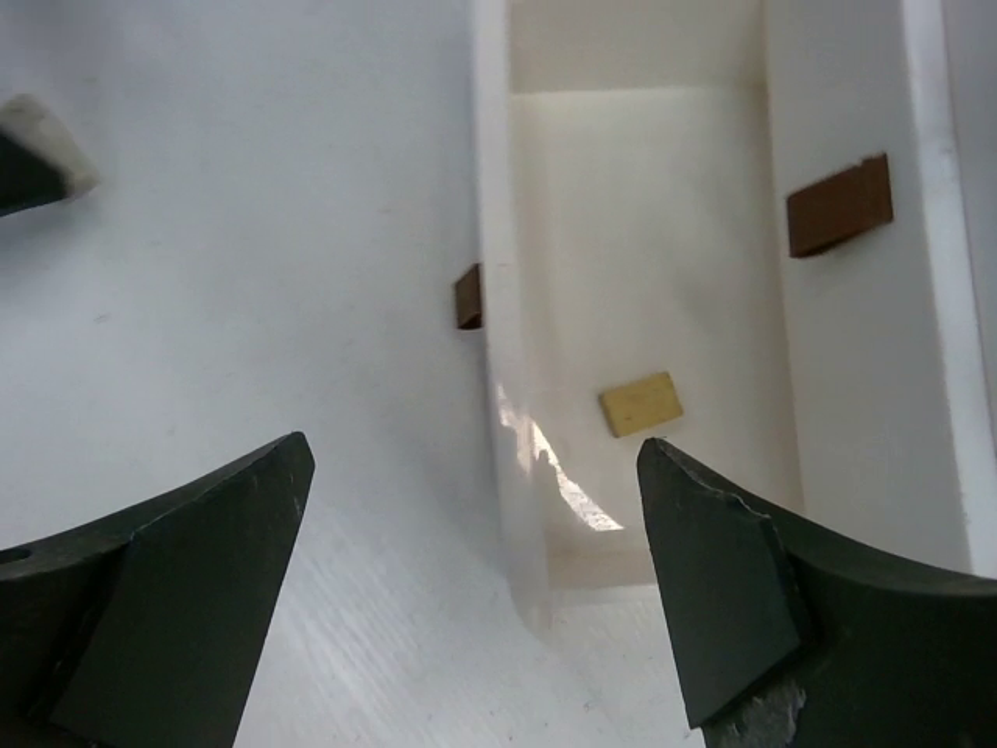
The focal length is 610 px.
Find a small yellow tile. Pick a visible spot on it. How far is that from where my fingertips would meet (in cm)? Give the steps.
Where the fingertips would meet: at (473, 451), depth ~ 14.9 cm
Small yellow tile: at (642, 405), depth ~ 27.9 cm
Ahead = object depth - fingertip depth = 27.9 - 14.9 = 13.0 cm
Right of the fingertips ~ 7.2 cm
Down from the fingertips ~ -0.6 cm
Total distance = sqrt(ahead**2 + right**2 + down**2) = sqrt(13.0**2 + 7.2**2 + (-0.6)**2) = 14.9 cm
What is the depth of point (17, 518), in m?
0.28
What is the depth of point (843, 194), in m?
0.18
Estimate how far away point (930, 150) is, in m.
0.16
